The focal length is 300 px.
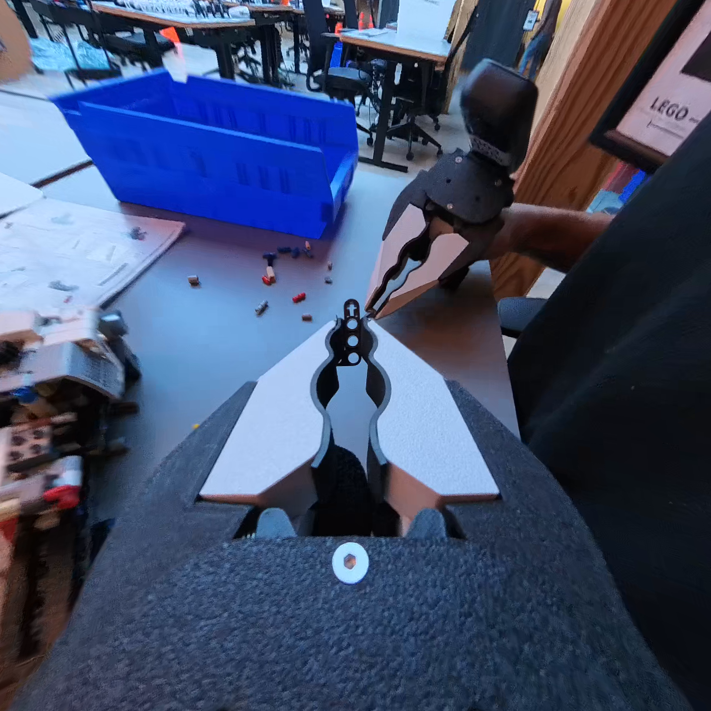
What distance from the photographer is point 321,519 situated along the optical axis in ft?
0.541

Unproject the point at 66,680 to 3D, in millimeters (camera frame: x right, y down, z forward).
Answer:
(-39, 44, 41)

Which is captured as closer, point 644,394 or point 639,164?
point 644,394

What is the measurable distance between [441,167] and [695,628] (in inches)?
12.66

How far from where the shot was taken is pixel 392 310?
27.0cm

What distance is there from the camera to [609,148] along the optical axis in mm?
429

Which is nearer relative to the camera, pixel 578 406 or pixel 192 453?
pixel 192 453

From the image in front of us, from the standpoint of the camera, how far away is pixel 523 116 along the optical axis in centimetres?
18.1

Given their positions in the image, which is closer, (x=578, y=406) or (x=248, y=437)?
(x=248, y=437)

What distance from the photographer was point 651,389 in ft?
0.526

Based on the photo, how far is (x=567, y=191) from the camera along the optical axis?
24.47 inches

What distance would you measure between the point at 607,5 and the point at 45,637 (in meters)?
0.870

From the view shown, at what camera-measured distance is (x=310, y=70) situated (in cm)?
251.0

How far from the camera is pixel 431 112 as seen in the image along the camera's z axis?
2.723m

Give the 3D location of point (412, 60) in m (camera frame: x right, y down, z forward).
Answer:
(0.410, -2.125, 2.152)

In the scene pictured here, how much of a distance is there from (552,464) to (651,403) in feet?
0.257

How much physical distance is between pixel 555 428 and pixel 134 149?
484 millimetres

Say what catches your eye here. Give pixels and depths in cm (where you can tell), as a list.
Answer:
- grey table (215,338): 26.0 cm
- half-built model (57,384)
- black beam (352,334): 13.7 cm
- blue bin (215,173): 33.0 cm
